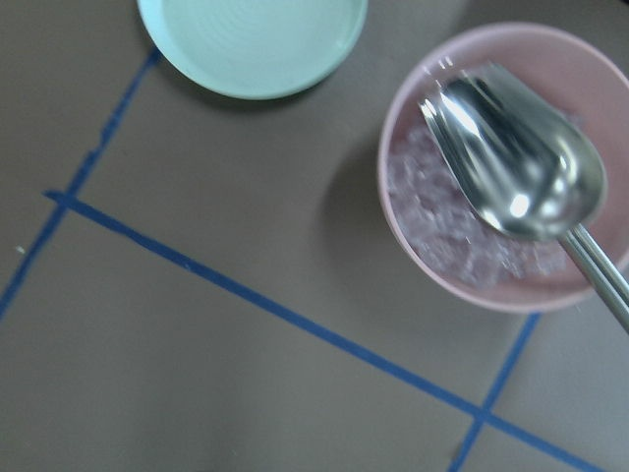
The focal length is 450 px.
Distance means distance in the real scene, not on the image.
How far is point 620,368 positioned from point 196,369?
0.388 m

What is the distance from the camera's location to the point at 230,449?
1.271ft

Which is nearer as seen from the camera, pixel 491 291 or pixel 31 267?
pixel 491 291

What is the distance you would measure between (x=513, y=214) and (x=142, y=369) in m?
0.316

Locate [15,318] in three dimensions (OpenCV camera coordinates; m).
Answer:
(-0.247, 0.069, 0.372)

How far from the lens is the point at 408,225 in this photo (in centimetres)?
35.0

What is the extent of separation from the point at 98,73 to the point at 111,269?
0.166m

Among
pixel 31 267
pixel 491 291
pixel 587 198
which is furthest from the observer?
pixel 31 267

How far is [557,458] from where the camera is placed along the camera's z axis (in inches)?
16.31

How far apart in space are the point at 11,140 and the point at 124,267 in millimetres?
140

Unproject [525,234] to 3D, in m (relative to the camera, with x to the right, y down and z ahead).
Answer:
(0.145, 0.000, 0.311)

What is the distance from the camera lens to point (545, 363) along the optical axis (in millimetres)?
414

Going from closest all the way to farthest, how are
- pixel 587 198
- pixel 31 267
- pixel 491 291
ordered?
pixel 587 198
pixel 491 291
pixel 31 267

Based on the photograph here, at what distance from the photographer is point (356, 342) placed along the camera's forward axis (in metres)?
0.398

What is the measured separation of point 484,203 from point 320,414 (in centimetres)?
22.5

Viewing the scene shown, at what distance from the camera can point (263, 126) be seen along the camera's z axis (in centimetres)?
39.3

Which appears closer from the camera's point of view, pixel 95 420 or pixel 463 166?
pixel 463 166

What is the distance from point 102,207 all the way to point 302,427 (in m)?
0.253

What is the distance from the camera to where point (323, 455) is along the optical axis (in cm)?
39.5

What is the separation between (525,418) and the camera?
1.351 feet

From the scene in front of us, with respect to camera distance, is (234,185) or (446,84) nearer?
(446,84)

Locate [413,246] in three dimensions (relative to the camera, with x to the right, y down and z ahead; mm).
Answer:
(76, 9, 349)

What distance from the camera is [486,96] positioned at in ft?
1.028
